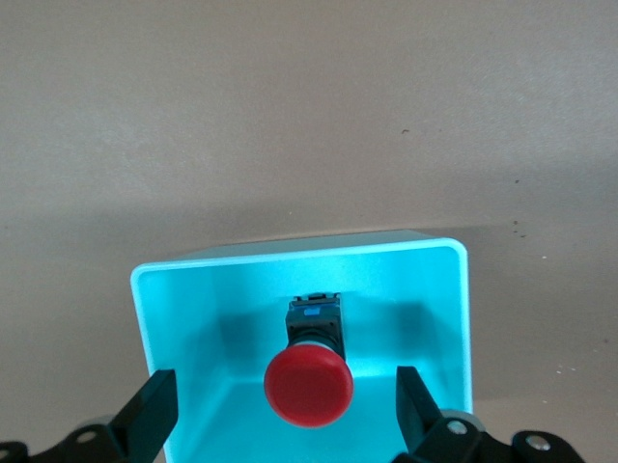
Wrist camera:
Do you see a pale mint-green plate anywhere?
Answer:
No.
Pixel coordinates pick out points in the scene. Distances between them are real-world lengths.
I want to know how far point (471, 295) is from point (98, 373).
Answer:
24.7 cm.
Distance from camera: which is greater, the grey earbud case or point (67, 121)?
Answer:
Not found.
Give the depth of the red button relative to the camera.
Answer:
15.2 cm.
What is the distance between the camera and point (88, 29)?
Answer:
21.1 cm.
